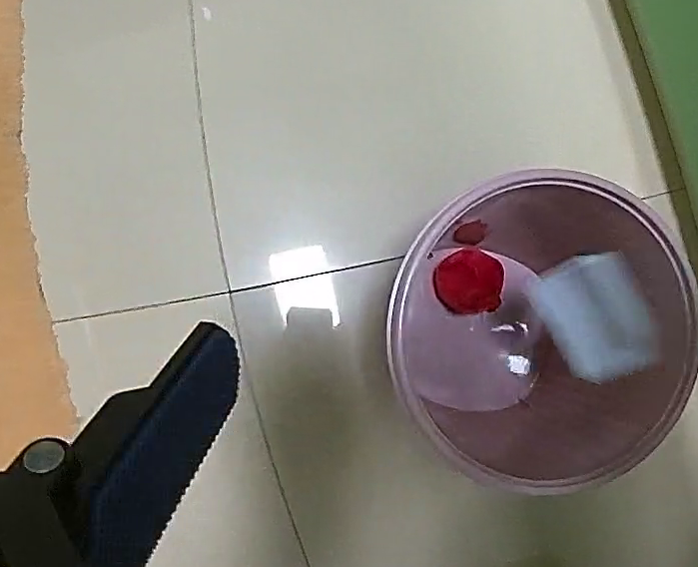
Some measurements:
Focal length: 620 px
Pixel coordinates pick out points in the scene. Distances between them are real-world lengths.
### Please compute the straight-line distance between the spot at pixel (552, 458) and the spot at pixel (444, 513).
approximately 17.2 cm

### How far is the spot at pixel (467, 422) from me, looking through this camera?
approximately 52.4 cm

### What is the true 3D distance from the spot at pixel (467, 422) to the spot at pixel (302, 203)?
approximately 24.7 cm

### How far from the camera would you say the spot at pixel (520, 514) is?
approximately 56.2 cm

### is the spot at pixel (444, 513) nearer to camera compared to the spot at pixel (552, 458)
(Y/N)
N

### So how far is the spot at pixel (520, 514) from the spot at pixel (58, 63)?
approximately 64.1 cm

